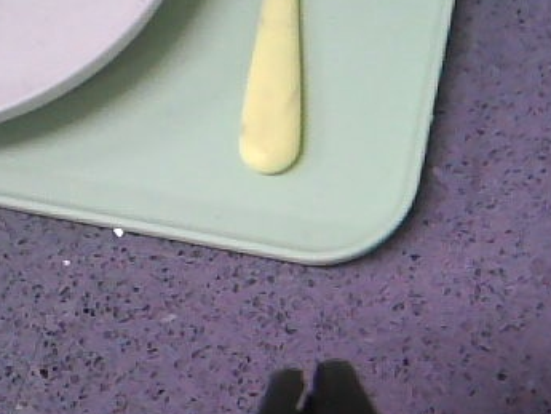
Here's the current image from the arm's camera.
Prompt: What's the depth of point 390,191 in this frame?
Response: 10.7 inches.

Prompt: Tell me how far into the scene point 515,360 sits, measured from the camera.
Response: That's 9.8 inches.

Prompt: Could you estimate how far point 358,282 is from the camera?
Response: Looks like 10.5 inches.

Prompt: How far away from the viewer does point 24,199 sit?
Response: Around 11.3 inches.

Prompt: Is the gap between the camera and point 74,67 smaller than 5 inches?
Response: nope

